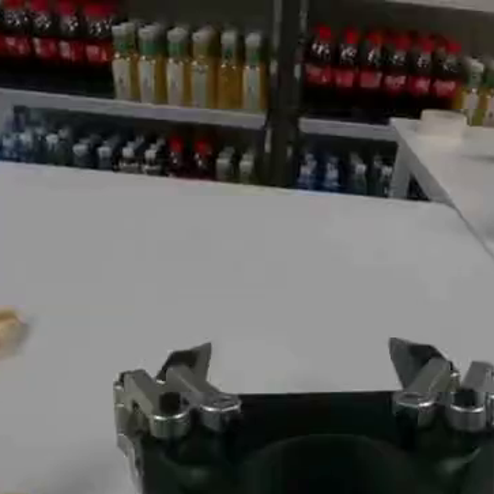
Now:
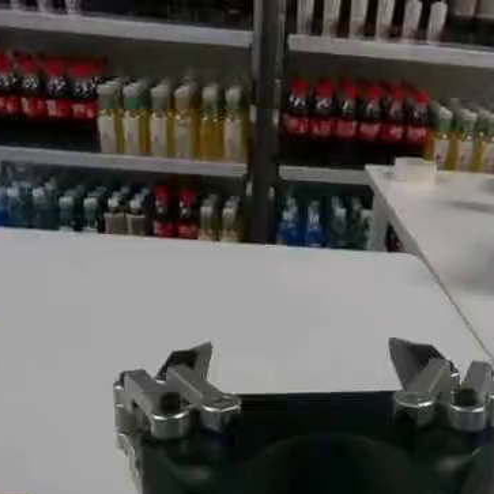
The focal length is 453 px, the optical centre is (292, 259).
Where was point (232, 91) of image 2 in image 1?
[252, 37]
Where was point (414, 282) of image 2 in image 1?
[447, 231]
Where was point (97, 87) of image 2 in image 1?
[111, 28]
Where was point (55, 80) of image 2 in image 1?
[68, 20]
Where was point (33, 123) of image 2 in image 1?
[46, 65]
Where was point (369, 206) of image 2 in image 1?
[391, 162]
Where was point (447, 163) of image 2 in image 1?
[474, 120]
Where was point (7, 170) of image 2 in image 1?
[20, 116]
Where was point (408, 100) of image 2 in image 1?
[438, 51]
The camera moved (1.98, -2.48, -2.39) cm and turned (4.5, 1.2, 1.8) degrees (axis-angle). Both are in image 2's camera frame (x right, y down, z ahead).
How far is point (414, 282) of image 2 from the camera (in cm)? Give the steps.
Same point in image 1: (447, 231)
Lens distortion: small
Without the rotation = (447, 231) rotated by (-4.5, -1.2, -1.8) degrees = (436, 262)
Disparity in x = 436 - 414 = 22 px
Pixels from centre = 436 - 292 = 144 px
Depth = (focal length * move right - pixels from centre * move ahead) / disparity = (453 * 1.98 - 144 * (-2.39)) / 22 = (896.94 - (-344.16)) / 22 = 1241.1 / 22 = 56.4 cm
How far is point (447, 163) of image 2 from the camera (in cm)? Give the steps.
Same point in image 1: (474, 120)
Lens distortion: small
Without the rotation = (474, 120) rotated by (-4.5, -1.2, -1.8) degrees = (456, 154)
Disparity in x = 456 - 447 = 9 px, too small to triangulate
Depth by eye ≈ 135.9 cm
